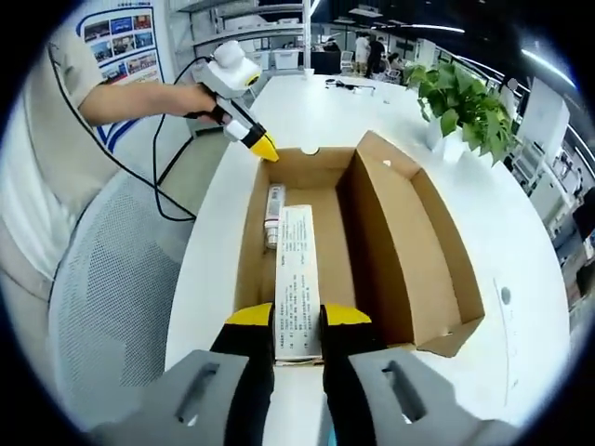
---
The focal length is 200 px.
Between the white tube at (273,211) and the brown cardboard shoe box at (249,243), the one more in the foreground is the brown cardboard shoe box.
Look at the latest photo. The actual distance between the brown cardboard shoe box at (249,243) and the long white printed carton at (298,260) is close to 9.5 cm.
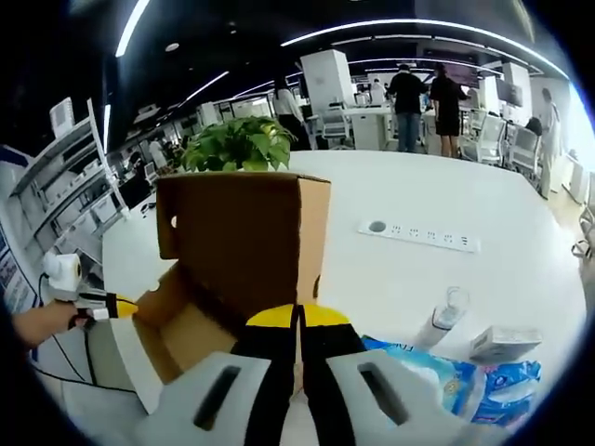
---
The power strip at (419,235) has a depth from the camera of 36.2 cm.
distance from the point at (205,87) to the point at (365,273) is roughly 649.8 cm
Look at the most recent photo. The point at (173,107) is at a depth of 460.4 cm.
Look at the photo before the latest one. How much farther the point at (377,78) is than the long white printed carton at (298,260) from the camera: 385.5 cm.
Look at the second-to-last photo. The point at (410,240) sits 21.1 cm from the camera.
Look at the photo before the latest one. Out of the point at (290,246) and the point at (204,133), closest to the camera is the point at (290,246).
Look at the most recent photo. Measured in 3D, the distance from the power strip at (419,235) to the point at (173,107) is 705.2 cm.
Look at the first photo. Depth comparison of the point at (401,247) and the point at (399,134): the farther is the point at (399,134).
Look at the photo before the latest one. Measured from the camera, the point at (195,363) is 4.8 cm away.
